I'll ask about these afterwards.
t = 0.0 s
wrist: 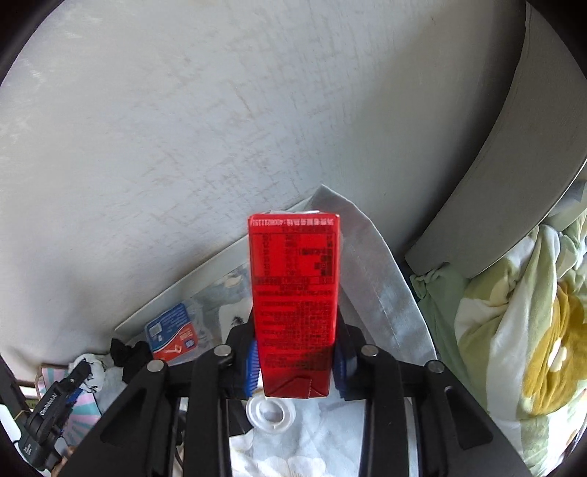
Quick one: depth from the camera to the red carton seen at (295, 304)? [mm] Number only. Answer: 79
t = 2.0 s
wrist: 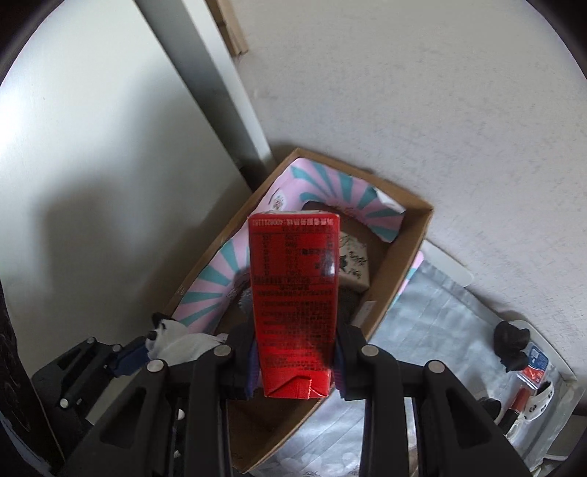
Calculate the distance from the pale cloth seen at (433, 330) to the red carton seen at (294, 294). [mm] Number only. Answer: 249
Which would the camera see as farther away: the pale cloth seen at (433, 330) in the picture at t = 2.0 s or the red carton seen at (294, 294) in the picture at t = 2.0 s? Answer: pale cloth
